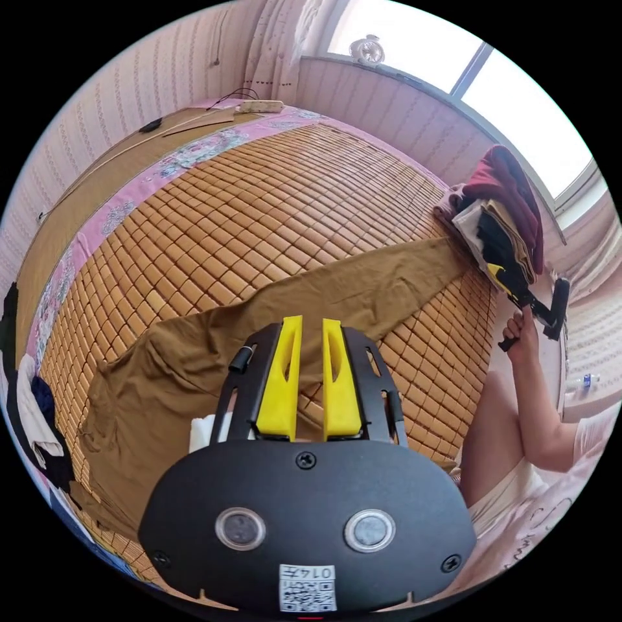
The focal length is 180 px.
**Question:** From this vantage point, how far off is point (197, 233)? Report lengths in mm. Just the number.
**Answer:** 251

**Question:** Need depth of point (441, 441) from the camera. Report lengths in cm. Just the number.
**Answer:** 22.7

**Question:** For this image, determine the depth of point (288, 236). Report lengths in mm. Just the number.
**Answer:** 281

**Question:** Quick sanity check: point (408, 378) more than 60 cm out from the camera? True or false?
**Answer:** False

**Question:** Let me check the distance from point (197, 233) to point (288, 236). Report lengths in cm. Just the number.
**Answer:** 15.8

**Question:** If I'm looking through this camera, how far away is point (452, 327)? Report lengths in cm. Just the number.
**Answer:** 29.6

